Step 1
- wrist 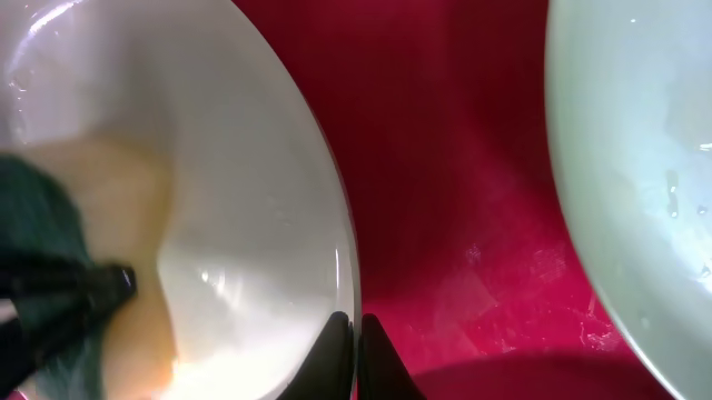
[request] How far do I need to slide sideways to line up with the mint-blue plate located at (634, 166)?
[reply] 6 centimeters to the right
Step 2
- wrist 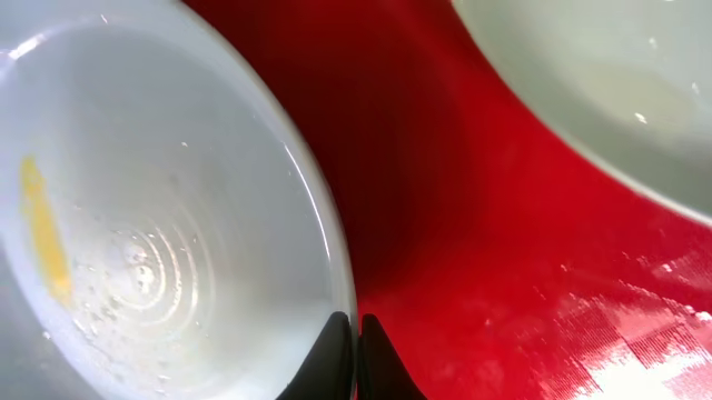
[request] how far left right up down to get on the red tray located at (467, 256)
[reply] 3 centimeters to the right; 2 centimeters up
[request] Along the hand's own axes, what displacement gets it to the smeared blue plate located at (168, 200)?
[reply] 6 centimeters to the left; 2 centimeters up; 4 centimeters forward
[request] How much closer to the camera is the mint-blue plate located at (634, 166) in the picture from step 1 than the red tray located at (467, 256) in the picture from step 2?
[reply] 3 centimeters
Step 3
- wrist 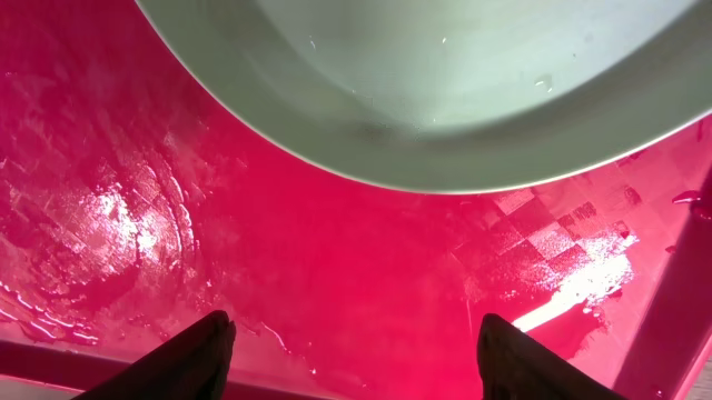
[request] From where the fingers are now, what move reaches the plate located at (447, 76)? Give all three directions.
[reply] 3 centimeters to the right; 6 centimeters up; 5 centimeters forward
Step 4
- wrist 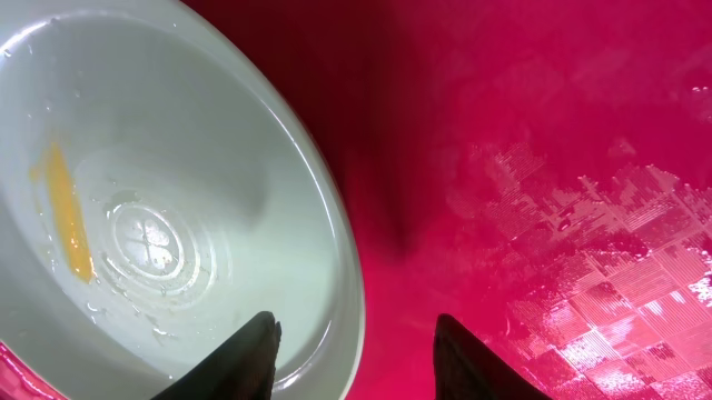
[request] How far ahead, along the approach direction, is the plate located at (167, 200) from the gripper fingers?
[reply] 4 centimeters
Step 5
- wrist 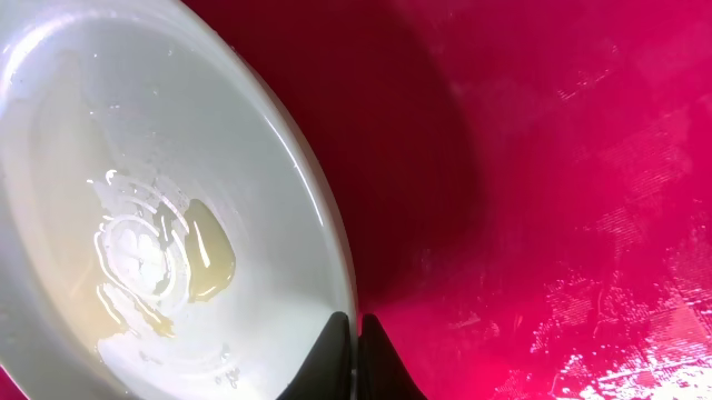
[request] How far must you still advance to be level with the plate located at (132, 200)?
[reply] 5 centimeters
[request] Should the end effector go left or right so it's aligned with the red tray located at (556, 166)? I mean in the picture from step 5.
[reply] right
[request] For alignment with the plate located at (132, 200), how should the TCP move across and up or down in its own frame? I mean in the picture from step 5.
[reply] 8 centimeters to the left; 2 centimeters up
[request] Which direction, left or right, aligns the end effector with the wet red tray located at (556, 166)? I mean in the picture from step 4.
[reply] right
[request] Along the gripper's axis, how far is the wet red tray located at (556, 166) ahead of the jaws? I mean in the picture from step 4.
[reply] 2 centimeters
